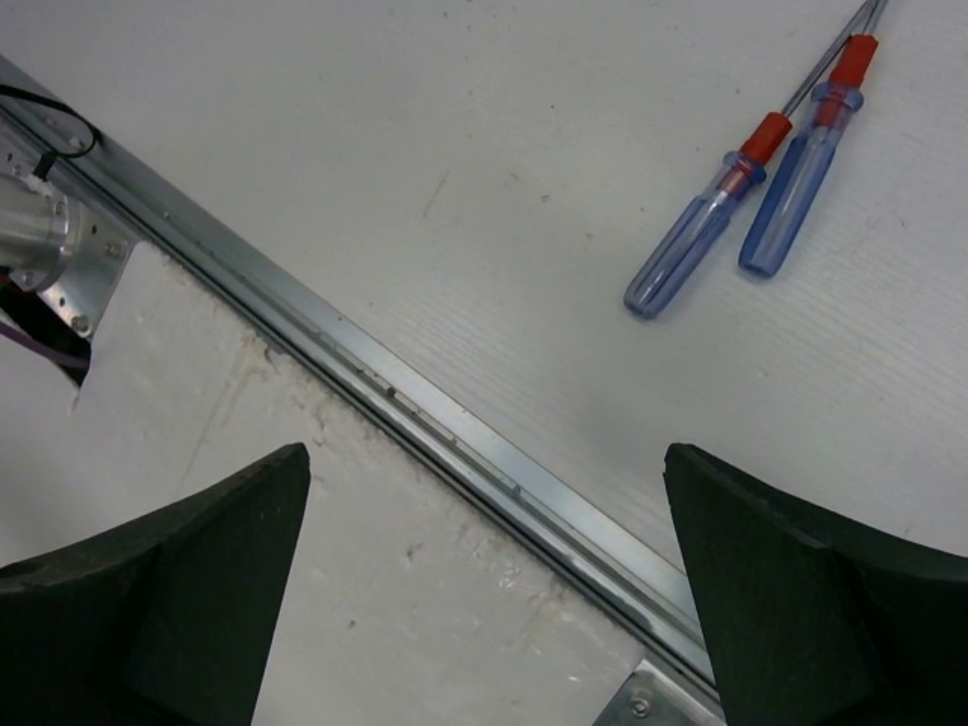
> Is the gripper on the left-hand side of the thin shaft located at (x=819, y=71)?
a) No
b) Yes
b
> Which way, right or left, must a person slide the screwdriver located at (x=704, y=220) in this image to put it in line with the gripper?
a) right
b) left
b
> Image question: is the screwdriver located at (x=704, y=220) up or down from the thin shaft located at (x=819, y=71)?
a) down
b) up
a
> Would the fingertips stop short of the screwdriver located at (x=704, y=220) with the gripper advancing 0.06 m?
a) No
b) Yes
b
